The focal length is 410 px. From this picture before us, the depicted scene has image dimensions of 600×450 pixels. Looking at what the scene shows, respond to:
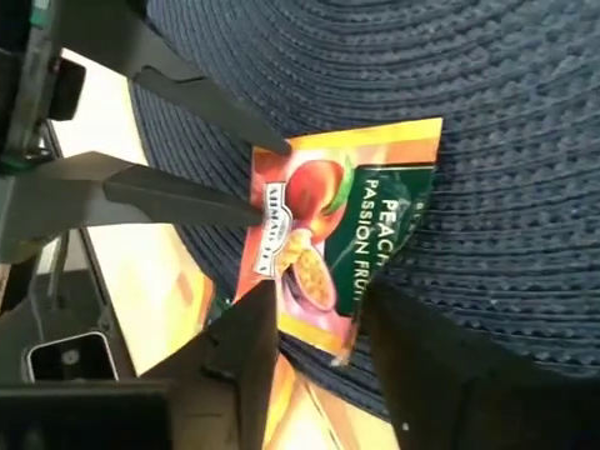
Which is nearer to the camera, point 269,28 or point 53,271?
point 269,28

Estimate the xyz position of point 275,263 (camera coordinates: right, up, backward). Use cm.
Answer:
(-0.8, -1.3, -13.9)

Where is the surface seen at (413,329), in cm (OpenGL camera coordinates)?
(2.1, -1.9, -7.6)

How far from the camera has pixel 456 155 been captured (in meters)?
0.101

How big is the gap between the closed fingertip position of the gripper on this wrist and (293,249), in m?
0.028

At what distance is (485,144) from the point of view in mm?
96

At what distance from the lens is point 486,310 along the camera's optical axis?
9.8 cm

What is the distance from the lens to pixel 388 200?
0.112 meters

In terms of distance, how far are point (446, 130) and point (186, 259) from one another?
136 mm

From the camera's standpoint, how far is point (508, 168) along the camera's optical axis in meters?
0.093

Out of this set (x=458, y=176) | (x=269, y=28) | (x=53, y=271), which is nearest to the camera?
(x=458, y=176)

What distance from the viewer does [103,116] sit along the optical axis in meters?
0.260

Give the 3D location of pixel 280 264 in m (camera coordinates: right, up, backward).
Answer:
(-0.007, -0.013, -0.138)

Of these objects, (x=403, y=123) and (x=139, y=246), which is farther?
(x=139, y=246)

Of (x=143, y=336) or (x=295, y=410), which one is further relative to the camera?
(x=143, y=336)

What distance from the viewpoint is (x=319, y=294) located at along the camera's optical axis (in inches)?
5.00

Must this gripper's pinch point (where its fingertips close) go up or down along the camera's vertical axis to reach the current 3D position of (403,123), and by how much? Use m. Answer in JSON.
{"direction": "up", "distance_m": 0.047}

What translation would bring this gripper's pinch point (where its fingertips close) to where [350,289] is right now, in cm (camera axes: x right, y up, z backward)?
(0.8, 0.0, -1.0)

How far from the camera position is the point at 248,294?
9.4 centimetres

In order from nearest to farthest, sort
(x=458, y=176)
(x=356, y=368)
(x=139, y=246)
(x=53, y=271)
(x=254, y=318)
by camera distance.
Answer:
(x=254, y=318) → (x=458, y=176) → (x=356, y=368) → (x=139, y=246) → (x=53, y=271)

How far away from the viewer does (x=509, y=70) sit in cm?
9.2

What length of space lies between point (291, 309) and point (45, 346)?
17.9 centimetres

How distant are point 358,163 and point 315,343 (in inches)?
2.28

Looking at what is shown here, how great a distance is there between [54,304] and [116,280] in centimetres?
4.3

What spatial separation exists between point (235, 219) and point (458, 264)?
72mm

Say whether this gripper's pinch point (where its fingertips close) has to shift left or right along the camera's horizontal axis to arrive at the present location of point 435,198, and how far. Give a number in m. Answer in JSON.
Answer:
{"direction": "right", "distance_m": 0.028}

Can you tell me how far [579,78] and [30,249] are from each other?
148 millimetres
